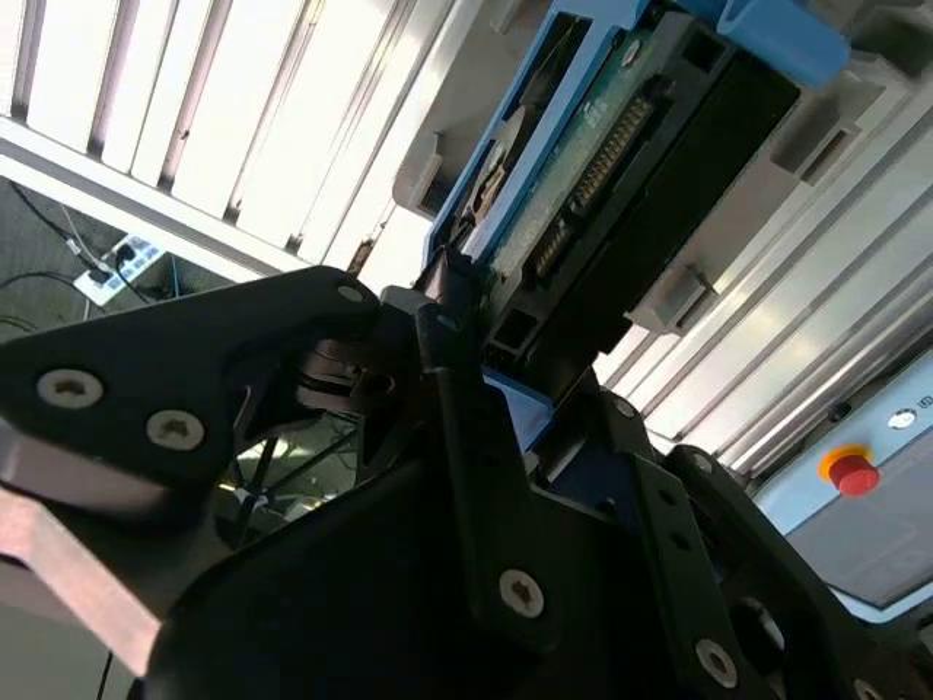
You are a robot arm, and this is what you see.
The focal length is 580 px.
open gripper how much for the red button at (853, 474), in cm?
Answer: Approx. 3.0 centimetres.
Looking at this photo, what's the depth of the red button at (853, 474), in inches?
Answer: Approx. 15.8 inches.
